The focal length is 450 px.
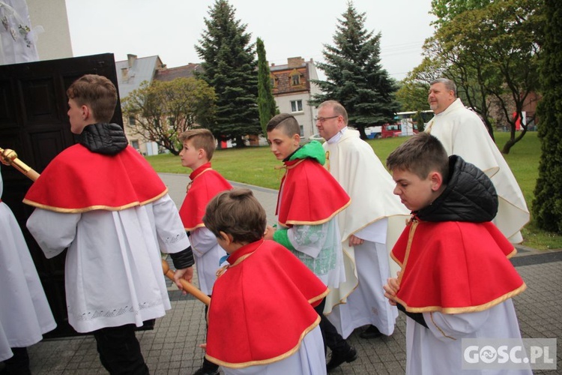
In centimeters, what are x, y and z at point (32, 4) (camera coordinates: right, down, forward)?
(-322, -237, 586)

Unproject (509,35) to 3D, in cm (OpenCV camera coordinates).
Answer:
(934, -619, 1842)

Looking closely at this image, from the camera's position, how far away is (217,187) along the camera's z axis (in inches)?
156

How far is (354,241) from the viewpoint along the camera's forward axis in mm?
4191

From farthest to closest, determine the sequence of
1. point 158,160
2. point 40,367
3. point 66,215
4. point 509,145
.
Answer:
point 158,160 → point 509,145 → point 40,367 → point 66,215

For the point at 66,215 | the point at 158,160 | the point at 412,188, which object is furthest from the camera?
the point at 158,160

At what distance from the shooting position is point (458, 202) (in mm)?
2143

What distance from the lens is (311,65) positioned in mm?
52969

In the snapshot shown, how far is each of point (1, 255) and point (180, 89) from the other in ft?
104

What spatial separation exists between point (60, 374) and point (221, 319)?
8.64ft

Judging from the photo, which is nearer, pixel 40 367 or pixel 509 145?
pixel 40 367

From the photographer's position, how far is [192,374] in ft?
12.7

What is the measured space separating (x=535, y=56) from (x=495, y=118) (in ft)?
91.6

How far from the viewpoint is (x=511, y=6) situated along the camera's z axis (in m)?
18.5

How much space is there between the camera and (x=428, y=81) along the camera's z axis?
2509cm

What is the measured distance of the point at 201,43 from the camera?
38.1 meters

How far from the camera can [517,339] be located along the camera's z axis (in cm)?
230

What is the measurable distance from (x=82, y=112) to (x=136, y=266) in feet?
3.40

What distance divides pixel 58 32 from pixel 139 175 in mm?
4271

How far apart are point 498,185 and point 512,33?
16676mm

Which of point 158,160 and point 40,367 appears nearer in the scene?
point 40,367

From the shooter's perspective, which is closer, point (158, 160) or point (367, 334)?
point (367, 334)

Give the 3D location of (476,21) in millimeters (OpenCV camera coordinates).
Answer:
(8281, -7014, 19078)
